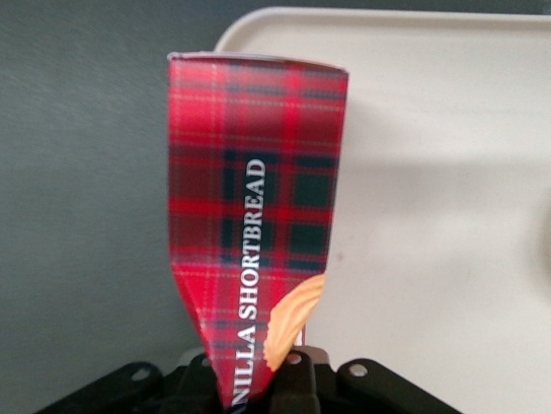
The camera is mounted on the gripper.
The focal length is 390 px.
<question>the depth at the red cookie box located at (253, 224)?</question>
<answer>The camera is 99 millimetres from the red cookie box located at (253, 224).</answer>
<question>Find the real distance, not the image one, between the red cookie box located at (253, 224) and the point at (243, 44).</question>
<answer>Around 134 millimetres.</answer>
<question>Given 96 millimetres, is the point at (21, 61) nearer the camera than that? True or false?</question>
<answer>False</answer>
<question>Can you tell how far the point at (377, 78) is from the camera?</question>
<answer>The camera is 209 millimetres from the point at (377, 78).</answer>
